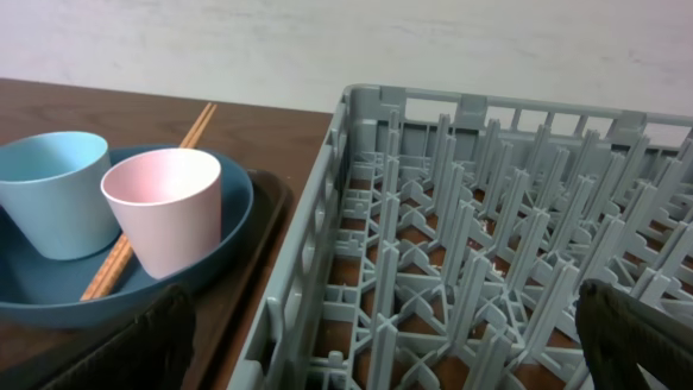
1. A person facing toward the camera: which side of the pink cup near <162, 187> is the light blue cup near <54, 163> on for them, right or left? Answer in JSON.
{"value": "right"}
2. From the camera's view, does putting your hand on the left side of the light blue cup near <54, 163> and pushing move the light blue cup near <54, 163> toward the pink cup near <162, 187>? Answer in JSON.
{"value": "yes"}
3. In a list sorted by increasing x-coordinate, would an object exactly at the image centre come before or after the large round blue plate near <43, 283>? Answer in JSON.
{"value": "after"}
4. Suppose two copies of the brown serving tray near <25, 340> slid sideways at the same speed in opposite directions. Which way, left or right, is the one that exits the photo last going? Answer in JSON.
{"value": "right"}
